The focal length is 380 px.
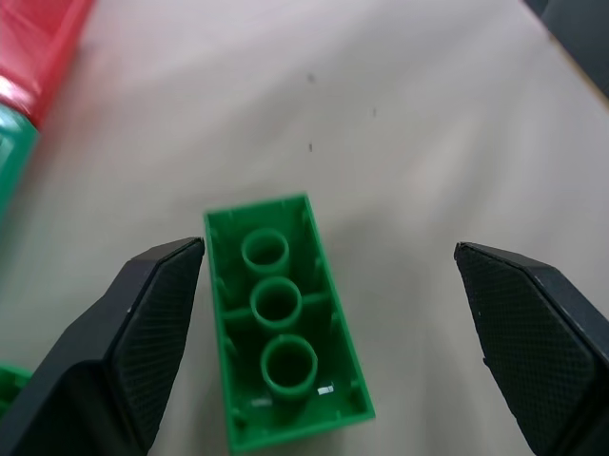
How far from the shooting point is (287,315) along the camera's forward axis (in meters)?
0.093

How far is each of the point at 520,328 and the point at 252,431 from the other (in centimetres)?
5.9

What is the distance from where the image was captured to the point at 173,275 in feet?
0.260

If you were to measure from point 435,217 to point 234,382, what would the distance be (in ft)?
0.277

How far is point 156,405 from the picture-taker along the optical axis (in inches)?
2.73

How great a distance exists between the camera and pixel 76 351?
5.6 cm

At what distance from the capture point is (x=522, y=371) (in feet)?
0.237

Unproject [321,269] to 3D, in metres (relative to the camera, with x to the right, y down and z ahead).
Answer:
(0.004, 0.010, 0.094)

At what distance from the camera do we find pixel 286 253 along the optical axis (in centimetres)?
9.6

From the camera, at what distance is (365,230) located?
124 mm

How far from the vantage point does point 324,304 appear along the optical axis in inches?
3.63

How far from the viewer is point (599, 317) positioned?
6.3 cm

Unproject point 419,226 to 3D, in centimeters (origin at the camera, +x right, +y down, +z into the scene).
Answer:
(3.9, -0.1, 12.6)

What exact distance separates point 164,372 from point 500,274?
0.073 meters

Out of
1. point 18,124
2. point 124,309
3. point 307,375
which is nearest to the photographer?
point 124,309

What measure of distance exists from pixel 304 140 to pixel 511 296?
96 mm

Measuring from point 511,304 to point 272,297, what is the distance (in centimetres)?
5.2

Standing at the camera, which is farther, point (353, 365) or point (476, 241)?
point (476, 241)

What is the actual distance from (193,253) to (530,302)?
7.5 cm

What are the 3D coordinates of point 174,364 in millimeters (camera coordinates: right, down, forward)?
(-28, 29, 81)

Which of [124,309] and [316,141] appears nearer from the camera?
[124,309]

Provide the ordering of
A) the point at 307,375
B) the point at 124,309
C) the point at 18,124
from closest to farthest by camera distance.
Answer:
the point at 124,309
the point at 307,375
the point at 18,124
